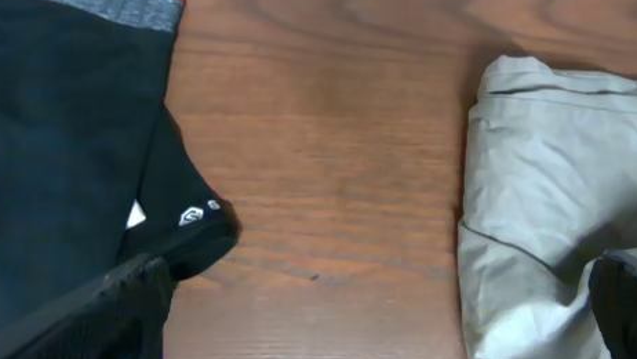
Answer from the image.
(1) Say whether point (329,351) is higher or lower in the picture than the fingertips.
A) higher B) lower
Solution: B) lower
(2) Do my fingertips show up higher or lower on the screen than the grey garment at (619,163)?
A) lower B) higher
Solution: A) lower
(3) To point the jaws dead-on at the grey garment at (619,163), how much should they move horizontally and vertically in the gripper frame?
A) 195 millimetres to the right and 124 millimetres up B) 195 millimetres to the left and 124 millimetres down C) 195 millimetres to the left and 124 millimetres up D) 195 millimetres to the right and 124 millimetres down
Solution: D) 195 millimetres to the right and 124 millimetres down
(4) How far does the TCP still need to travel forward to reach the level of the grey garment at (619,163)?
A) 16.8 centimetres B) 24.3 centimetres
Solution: B) 24.3 centimetres
